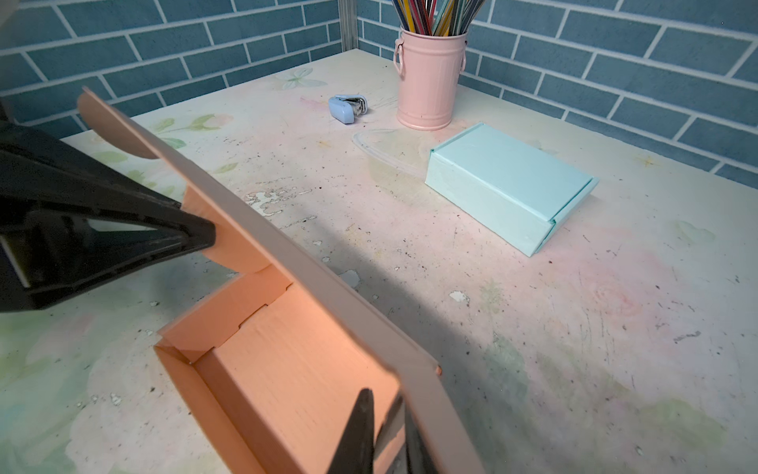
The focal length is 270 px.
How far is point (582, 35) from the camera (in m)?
0.417
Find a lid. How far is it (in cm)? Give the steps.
Pixel: (538, 181)
Edges: (451, 138), (570, 199)
Apparent span = √((570 − 451)² + (199 − 138)²) = 134 px
Real span ≈ 14.5 cm
Distance = focal length × real span ÷ apparent span = 270 × 14.5 ÷ 134 = 29.2 cm
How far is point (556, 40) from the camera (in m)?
0.442
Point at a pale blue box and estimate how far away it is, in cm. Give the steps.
Pixel: (514, 186)
Edges: (451, 138), (565, 219)
Apparent span = √((565 − 451)² + (219 − 138)²) = 140 px
Real span ≈ 15.4 cm
Distance = focal length × real span ÷ apparent span = 270 × 15.4 ÷ 140 = 29.7 cm
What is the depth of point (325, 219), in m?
0.299
